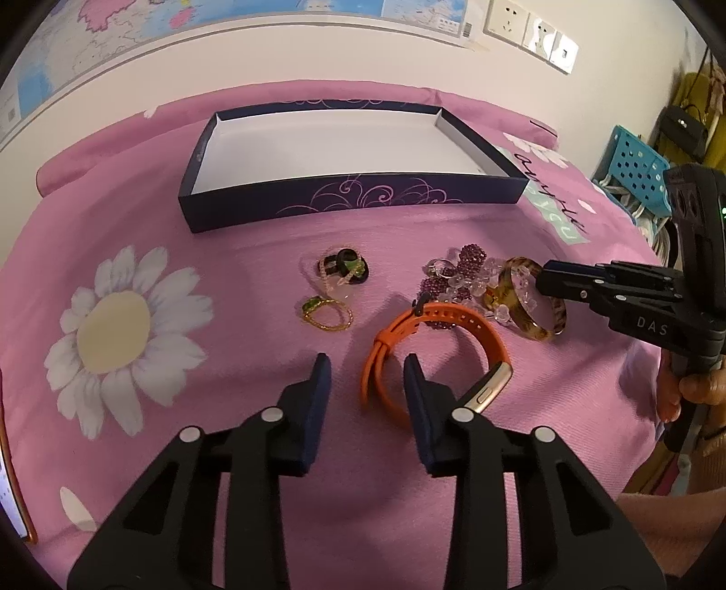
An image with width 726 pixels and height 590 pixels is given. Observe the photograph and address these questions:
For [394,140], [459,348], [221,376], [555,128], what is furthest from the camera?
[555,128]

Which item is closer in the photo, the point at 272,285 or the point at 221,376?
the point at 221,376

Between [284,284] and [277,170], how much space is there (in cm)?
12.2

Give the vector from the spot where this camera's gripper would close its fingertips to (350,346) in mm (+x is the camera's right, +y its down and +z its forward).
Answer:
(-7, -8, 5)

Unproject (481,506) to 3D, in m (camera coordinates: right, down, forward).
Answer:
(0.025, 0.046, 0.043)

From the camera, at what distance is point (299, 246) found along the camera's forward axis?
0.170 metres

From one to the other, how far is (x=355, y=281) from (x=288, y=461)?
107mm

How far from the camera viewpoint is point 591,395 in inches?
5.11

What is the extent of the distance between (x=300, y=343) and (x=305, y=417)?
0.058 meters

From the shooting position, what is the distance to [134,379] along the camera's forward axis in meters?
0.102

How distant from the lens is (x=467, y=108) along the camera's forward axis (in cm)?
38.0

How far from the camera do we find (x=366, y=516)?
8.8 centimetres

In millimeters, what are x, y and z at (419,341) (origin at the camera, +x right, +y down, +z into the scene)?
(28, 26, 142)

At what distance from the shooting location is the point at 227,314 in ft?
0.445

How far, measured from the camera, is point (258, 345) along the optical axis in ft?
0.423

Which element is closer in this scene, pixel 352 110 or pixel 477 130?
pixel 352 110

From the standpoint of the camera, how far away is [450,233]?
19.7 centimetres

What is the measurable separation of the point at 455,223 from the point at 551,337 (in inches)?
4.39

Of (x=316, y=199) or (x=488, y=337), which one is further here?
(x=316, y=199)

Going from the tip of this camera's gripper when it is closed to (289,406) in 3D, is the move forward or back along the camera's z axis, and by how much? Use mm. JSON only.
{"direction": "back", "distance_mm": 47}

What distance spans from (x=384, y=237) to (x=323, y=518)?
0.542 ft

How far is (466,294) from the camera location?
0.155 metres

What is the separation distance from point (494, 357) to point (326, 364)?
0.269 feet

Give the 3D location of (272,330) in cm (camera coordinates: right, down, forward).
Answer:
(-4.7, 1.9, 13.5)

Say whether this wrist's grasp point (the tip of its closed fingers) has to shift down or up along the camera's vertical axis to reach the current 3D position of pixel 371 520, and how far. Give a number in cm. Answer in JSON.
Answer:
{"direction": "down", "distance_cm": 5.9}

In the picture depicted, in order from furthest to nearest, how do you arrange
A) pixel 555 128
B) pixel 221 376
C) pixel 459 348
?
1. pixel 555 128
2. pixel 459 348
3. pixel 221 376

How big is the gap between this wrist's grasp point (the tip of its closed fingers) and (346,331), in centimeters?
2.1
